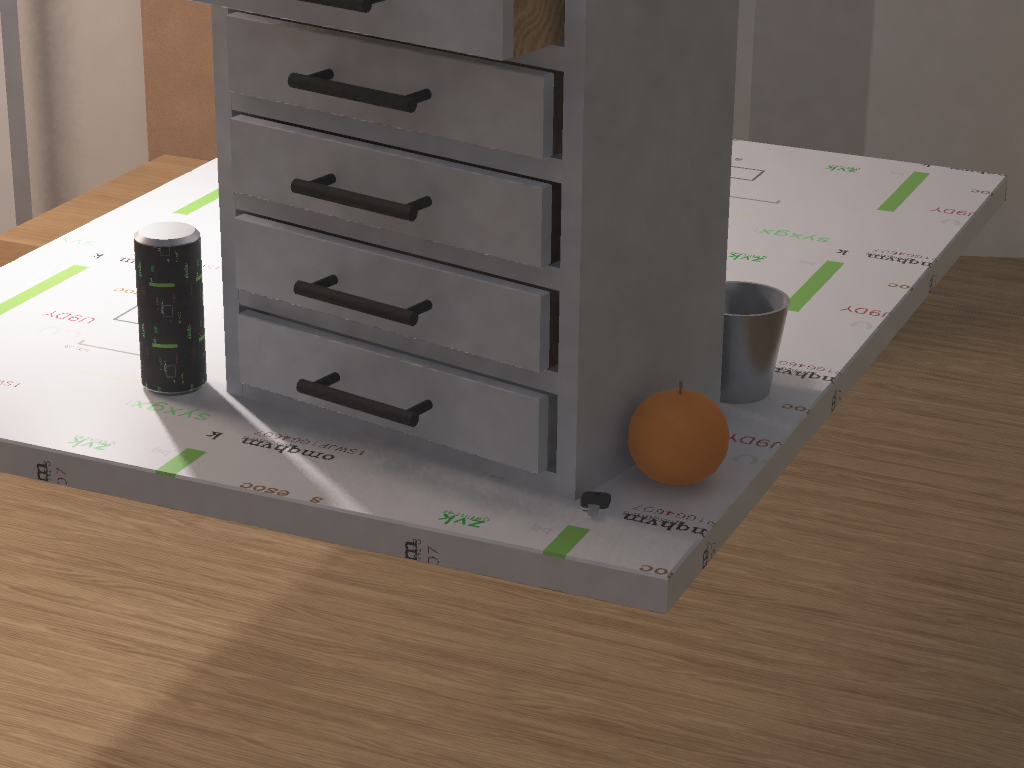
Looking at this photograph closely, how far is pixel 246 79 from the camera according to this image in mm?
1748

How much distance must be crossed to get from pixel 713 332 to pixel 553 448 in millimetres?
185

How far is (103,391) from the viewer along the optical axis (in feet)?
6.176

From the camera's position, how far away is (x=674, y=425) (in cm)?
168.6

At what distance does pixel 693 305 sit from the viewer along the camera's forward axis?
177.6 centimetres

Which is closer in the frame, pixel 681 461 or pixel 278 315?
pixel 681 461

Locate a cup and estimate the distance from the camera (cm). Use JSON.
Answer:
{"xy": [751, 340], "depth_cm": 184.1}

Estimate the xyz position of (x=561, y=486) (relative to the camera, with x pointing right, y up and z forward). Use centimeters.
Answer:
(3.6, -7.5, 170.2)

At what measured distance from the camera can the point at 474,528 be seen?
5.427 ft

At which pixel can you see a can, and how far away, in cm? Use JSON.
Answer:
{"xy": [170, 308], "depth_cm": 184.2}

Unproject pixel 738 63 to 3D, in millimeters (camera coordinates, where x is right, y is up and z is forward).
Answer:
(349, 494, 3566)

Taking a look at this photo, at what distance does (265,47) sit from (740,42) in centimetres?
192.4

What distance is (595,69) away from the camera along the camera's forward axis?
1.586m

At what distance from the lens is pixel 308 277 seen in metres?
1.773

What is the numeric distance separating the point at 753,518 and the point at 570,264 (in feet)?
5.165

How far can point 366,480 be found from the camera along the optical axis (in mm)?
1728

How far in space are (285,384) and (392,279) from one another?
0.513 feet

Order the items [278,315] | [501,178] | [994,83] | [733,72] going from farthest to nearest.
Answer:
1. [994,83]
2. [278,315]
3. [733,72]
4. [501,178]

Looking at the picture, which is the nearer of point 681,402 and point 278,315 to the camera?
point 681,402
